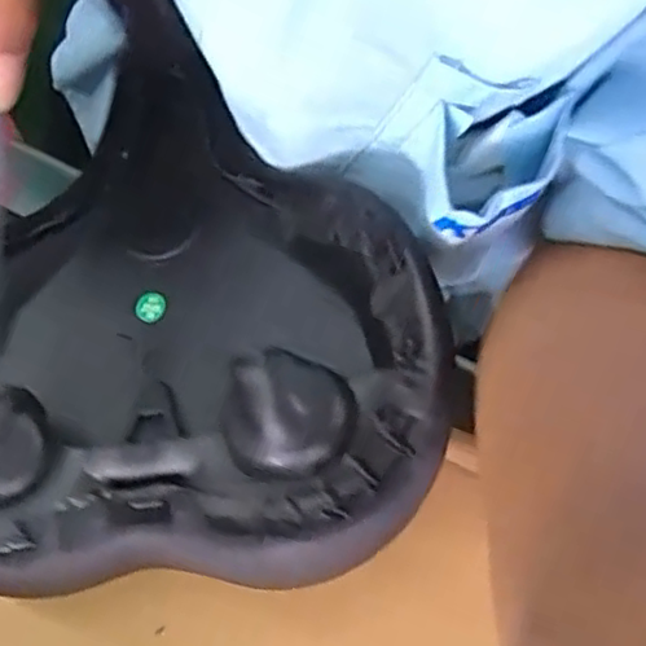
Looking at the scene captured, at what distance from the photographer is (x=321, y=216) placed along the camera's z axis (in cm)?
24.2

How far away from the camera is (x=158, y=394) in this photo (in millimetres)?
249

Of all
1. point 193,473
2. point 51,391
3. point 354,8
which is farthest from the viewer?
point 51,391

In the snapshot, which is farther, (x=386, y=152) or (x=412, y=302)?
(x=386, y=152)

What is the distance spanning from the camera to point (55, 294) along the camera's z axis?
272 millimetres

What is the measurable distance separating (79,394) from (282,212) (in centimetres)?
8.7

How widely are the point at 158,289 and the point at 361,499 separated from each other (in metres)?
0.10

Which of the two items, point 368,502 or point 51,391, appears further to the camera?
point 51,391

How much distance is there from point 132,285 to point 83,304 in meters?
0.02

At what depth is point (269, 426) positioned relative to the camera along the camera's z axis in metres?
0.21

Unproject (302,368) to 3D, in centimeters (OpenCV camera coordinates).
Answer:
(-0.6, 1.2, 21.7)

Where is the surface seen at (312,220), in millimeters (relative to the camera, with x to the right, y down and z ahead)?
(-4, -30, 244)

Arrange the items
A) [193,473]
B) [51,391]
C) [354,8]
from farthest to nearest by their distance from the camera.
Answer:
[51,391] > [193,473] > [354,8]

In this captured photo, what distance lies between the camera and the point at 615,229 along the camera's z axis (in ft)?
0.76

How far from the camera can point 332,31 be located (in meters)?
0.21

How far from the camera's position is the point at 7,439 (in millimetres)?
222

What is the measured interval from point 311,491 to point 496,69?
11.4 centimetres

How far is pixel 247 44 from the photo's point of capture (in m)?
0.23

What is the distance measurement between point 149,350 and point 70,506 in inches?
2.28

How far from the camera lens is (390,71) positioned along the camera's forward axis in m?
0.22

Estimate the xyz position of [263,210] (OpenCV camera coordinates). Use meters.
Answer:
(-0.020, -0.036, 0.268)

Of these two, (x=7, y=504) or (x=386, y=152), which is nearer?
(x=7, y=504)

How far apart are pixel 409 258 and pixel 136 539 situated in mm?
109
